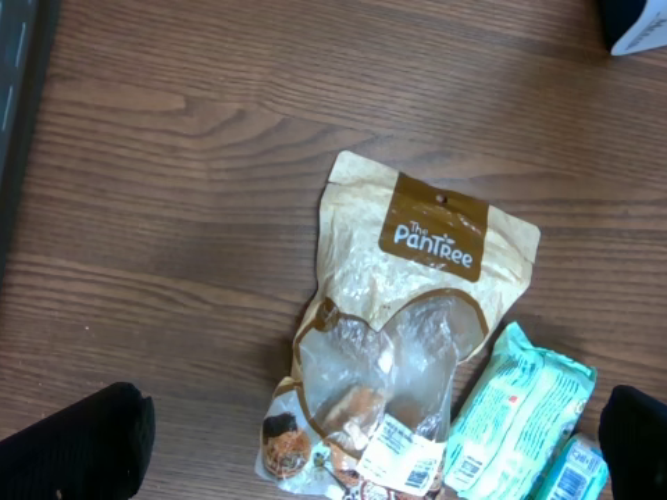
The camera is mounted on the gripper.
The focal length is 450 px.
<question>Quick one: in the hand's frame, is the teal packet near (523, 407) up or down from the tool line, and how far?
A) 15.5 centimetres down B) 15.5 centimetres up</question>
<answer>A</answer>
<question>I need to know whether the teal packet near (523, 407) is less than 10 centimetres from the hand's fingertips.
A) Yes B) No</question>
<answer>B</answer>
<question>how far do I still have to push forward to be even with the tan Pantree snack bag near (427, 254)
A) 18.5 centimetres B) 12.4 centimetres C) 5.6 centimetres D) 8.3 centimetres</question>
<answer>A</answer>
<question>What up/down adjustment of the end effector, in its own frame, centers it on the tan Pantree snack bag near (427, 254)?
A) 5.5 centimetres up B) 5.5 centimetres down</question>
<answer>B</answer>
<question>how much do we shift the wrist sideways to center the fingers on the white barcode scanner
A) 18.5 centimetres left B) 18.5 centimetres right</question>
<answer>B</answer>
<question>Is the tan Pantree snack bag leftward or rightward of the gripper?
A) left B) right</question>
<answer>B</answer>
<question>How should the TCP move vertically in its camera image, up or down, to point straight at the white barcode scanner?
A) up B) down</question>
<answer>A</answer>
